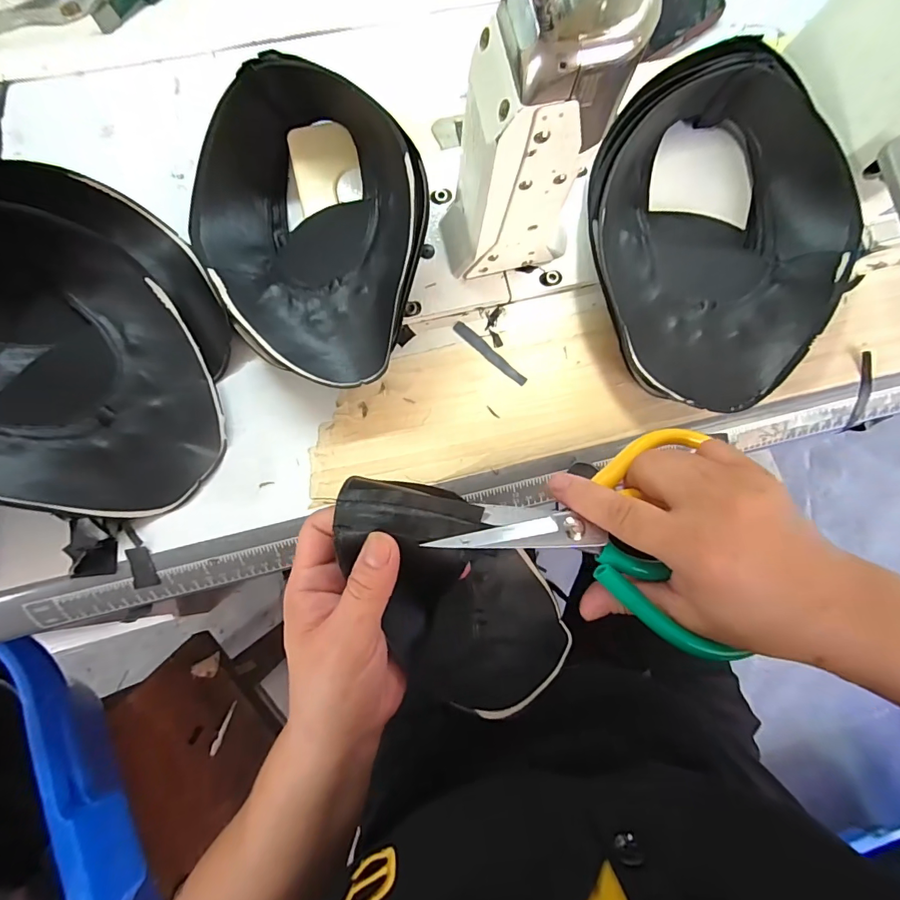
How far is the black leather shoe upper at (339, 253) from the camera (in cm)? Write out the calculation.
Edges: (303, 59), (306, 378)
Actual span: about 23.7 cm
Apparent span = sqrt((306 - 303)^2 + (378 - 59)^2) = 319 px
Focal length: about 460 px
Distance = focal length * actual span / apparent span = 460 * 23.7 / 319 = 34.2 cm
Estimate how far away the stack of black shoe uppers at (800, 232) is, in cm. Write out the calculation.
Edges: (729, 38), (729, 413)
Actual span: about 27.3 cm
Apparent span = 413 - 38 = 375 px
Distance = focal length * actual span / apparent span = 460 * 27.3 / 375 = 33.5 cm
